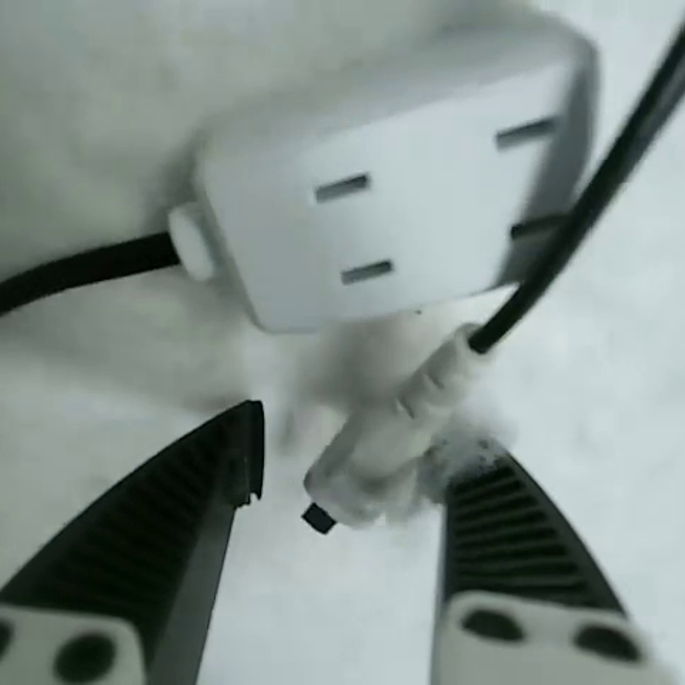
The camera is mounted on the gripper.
Please work out how wide the white outlet socket is. 0.032 m.
What is the longest dimension of the white outlet socket? 0.056 m.
What depth would a depth sensor at the camera report for the white outlet socket? 0.078 m.
